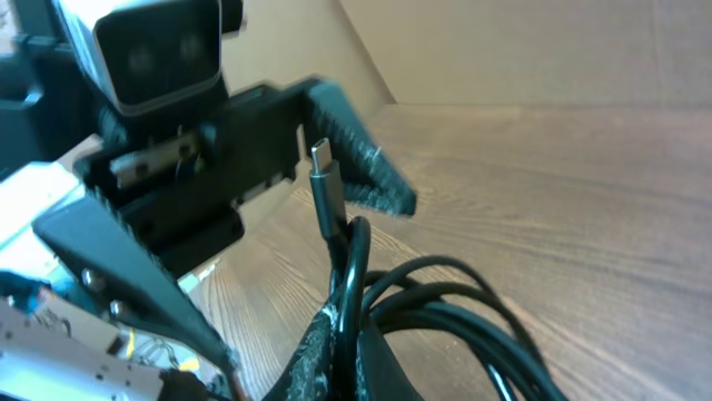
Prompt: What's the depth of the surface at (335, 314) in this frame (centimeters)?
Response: Its depth is about 8.7 cm.

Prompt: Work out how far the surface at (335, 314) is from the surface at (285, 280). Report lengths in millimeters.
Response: I'd say 693 mm.

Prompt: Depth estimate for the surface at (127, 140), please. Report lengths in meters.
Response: That's 0.149 m.

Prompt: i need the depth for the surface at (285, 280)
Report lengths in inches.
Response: Roughly 29.6 in.

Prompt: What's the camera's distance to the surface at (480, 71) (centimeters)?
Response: Somewhere near 74.8 cm.

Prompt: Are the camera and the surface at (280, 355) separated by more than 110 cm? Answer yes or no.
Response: No

